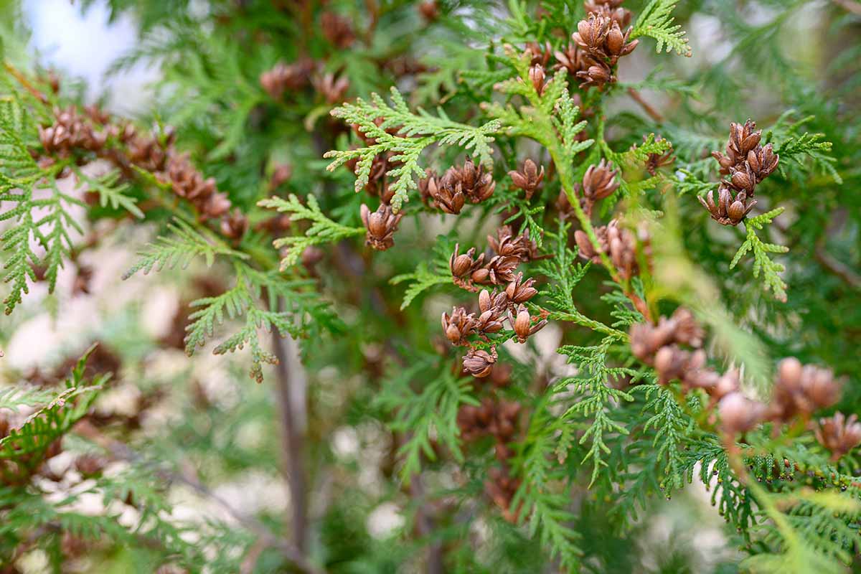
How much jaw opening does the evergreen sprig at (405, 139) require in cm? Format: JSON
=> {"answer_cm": 3.4}
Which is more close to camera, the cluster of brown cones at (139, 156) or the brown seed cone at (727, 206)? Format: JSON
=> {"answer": "brown seed cone"}
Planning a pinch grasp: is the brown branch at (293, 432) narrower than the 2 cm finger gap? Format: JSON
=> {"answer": true}
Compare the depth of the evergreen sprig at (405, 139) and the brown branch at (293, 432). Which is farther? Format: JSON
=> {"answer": "brown branch"}
